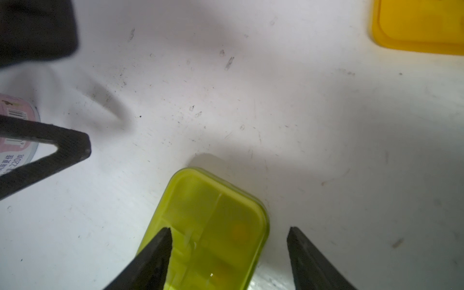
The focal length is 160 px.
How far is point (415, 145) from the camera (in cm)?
10.2
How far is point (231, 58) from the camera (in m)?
0.128
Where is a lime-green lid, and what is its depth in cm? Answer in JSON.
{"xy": [216, 220], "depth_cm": 10.1}
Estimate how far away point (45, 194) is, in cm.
14.2
